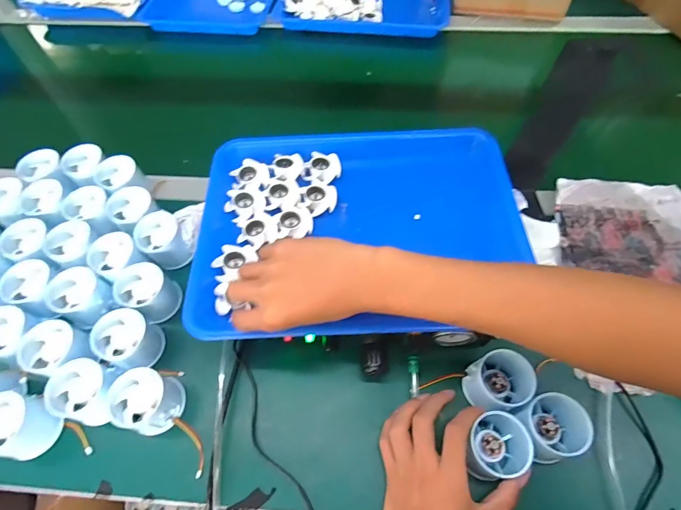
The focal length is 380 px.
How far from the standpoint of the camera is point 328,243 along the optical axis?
29.9cm

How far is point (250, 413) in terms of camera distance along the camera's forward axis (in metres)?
0.381

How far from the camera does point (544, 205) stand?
49.8 cm

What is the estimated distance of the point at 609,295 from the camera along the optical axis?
225 millimetres

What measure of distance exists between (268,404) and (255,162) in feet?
0.896

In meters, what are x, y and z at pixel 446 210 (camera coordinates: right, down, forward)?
(0.117, -0.049, 0.419)

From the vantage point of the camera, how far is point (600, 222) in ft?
1.567

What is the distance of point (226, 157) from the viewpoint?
452mm

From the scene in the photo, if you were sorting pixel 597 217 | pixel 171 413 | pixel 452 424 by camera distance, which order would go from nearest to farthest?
pixel 452 424 → pixel 171 413 → pixel 597 217

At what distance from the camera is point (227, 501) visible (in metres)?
0.350

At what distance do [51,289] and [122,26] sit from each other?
2.065 feet

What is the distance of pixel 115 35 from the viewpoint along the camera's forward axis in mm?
802

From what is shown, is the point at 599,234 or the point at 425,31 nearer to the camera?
the point at 599,234

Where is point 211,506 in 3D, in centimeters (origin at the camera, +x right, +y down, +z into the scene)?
(-11.7, 22.8, 34.3)

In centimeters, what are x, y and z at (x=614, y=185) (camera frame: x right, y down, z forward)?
(35.4, -8.9, 48.9)

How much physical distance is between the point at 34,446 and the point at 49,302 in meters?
0.139

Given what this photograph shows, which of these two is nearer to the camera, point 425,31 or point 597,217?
point 597,217

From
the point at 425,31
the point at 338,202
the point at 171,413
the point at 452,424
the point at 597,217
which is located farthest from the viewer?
the point at 425,31

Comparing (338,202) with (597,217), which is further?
(597,217)

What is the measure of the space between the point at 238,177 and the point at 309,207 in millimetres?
98

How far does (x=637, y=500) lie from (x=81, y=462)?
521 millimetres

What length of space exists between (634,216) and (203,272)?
536mm

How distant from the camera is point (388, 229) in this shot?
0.422 meters
